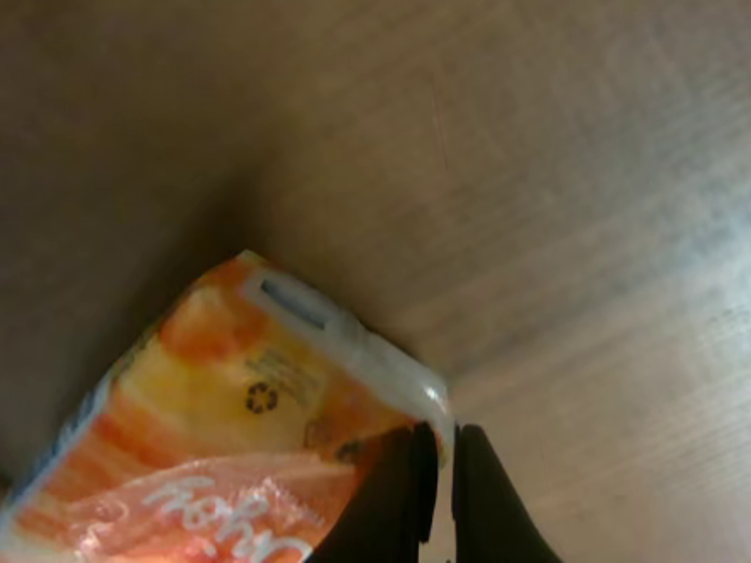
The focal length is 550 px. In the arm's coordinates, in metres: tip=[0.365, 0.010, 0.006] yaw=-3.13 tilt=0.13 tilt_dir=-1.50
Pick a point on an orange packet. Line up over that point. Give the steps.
Orange packet: at (207, 458)
Going straight down, the gripper lands at: (427, 420)
Offset right in the picture ≈ -0.039 m
Offset up in the picture ≈ -0.004 m
Picture right, in the arm's axes = (cos(yaw), sin(yaw)) = (cos(-3.13), sin(-3.13)) = (-1.000, -0.012)
Picture up, in the arm's axes = (-sin(yaw), cos(yaw)) = (0.012, -1.000)
Move = offset right * picture right + offset up * picture up = -0.039 * (-1.000, -0.012) + (-0.004) * (0.012, -1.000) = (0.039, 0.004) m
New position = tip + move = (0.365, 0.010) + (0.039, 0.004) = (0.404, 0.014) m
Length of the move = sqrt(0.039^2 + 0.004^2) = 0.039 m
Already lined up (within 0.02 m)? 0.039 >= 0.02, so no
